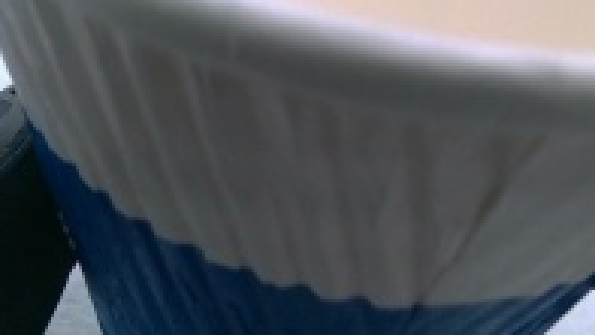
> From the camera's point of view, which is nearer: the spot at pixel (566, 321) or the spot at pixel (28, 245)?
the spot at pixel (28, 245)
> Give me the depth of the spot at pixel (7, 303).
around 7.5 centimetres
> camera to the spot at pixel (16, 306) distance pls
around 7.7 centimetres
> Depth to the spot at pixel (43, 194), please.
around 8.0 centimetres
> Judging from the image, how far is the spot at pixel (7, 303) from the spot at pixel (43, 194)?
around 1.3 centimetres
